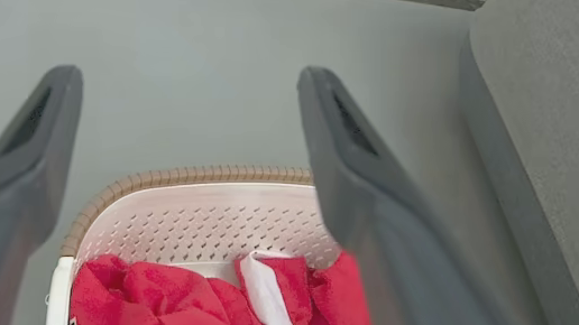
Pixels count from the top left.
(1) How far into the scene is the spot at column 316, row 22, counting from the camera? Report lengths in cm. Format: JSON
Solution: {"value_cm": 71.3}
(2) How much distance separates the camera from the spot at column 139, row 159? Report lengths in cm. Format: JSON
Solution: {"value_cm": 51.9}
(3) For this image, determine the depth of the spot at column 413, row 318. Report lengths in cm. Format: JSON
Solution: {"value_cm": 7.1}
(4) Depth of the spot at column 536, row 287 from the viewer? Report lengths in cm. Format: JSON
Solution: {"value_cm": 59.8}
